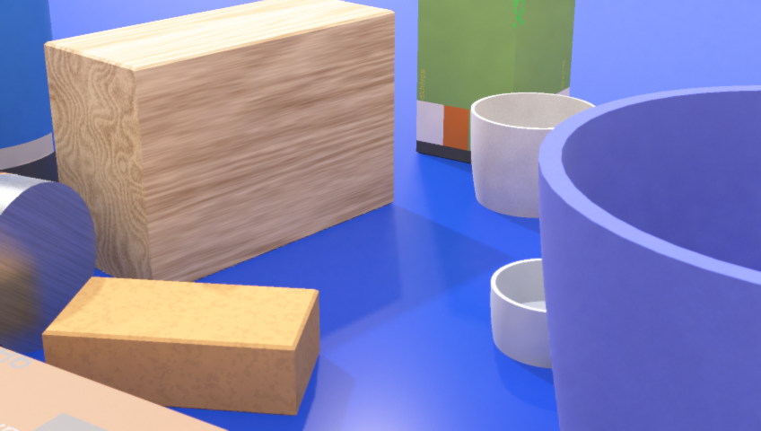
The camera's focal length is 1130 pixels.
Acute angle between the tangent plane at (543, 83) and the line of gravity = 0 deg
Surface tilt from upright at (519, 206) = 11 deg
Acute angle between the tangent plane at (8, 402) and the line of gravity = 90 deg
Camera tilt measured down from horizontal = 22 deg
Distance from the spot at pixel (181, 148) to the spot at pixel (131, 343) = 0.076 metres
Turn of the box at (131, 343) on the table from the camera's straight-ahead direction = 83 deg
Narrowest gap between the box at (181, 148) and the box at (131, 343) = 0.027 metres
